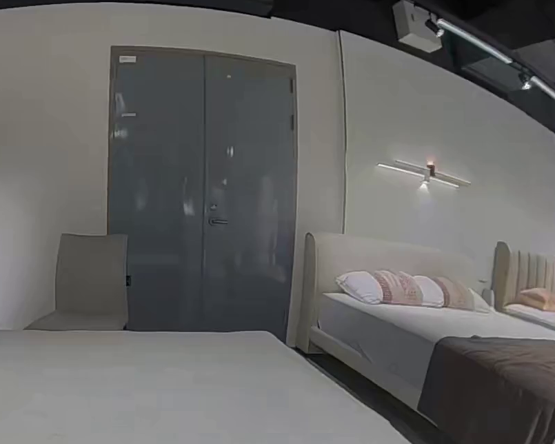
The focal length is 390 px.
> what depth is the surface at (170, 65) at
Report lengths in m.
~2.90 m
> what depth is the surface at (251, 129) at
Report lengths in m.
~3.12 m
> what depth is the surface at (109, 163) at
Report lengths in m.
~2.68 m
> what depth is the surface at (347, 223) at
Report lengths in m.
~3.36 m
